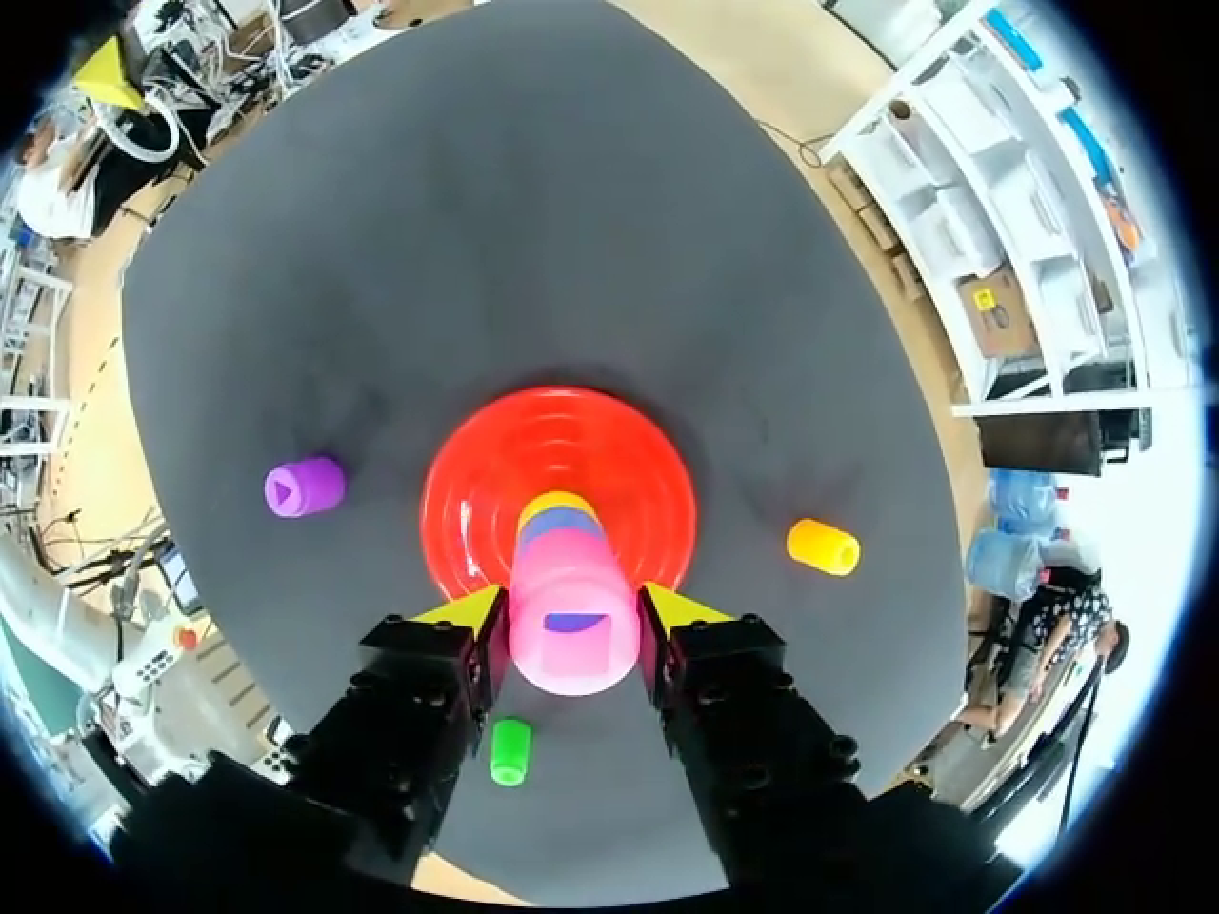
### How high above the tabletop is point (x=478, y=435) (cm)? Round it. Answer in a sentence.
Its height is 2 cm.

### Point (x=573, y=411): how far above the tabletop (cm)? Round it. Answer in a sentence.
It's 2 cm up.

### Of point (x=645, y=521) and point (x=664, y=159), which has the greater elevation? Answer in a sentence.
Point (x=645, y=521) is higher.

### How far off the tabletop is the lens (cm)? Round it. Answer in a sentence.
The camera is at 25 cm.

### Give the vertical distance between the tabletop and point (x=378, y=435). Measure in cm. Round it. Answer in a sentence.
It's 0 cm up.

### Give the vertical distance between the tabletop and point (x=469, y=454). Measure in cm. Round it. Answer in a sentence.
Its height is 2 cm.

